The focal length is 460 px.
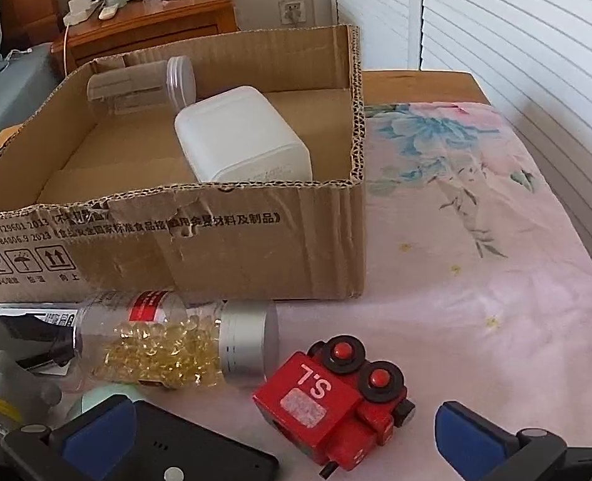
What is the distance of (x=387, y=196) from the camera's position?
31.1 centimetres

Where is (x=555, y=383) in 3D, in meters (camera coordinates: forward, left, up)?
(0.192, -0.125, -0.065)

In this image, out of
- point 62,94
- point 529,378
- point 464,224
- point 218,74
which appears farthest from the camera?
point 218,74

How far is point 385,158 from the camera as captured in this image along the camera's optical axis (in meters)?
0.342

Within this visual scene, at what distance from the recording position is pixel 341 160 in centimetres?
32.2

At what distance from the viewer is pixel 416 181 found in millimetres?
318

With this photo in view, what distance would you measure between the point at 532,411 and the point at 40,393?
0.232 m

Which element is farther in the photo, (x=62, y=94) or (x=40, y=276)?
(x=62, y=94)

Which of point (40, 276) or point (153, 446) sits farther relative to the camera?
point (40, 276)

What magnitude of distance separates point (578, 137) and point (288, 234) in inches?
14.70

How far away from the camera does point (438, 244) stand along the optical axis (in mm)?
271

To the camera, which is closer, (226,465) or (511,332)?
(226,465)

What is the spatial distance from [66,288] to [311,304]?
144 millimetres

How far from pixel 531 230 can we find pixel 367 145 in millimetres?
144

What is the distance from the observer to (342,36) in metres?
0.379

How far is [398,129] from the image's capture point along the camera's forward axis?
0.370 m

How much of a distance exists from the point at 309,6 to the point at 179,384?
152.0 cm

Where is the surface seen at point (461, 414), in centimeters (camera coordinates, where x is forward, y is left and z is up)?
(11.3, -4.4, -4.5)

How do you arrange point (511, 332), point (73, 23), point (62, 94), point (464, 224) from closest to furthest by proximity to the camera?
point (511, 332), point (464, 224), point (62, 94), point (73, 23)

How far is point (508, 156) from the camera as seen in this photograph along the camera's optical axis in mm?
332

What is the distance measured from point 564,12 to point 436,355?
392 mm

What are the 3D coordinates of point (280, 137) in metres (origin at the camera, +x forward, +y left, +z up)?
(0.264, 0.009, 0.059)

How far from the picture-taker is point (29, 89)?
921mm
